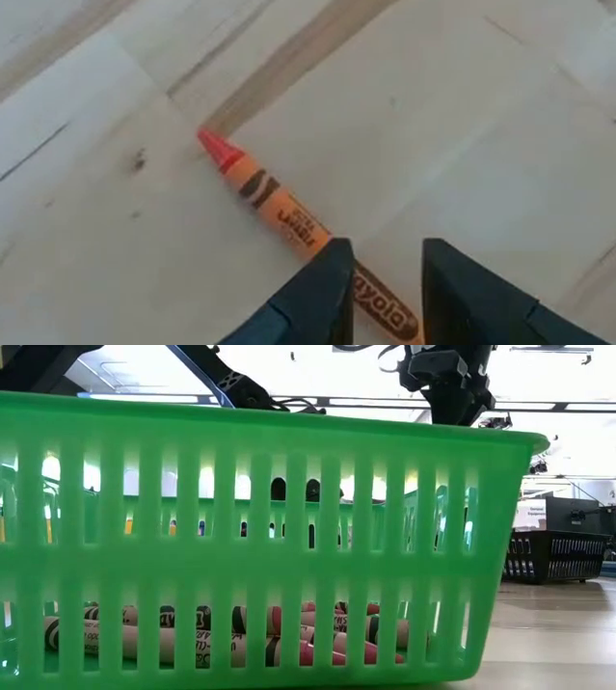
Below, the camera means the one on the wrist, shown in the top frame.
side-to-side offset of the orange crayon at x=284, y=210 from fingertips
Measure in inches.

1.0 inches left.

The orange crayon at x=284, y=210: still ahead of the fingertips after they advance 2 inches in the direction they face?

No.

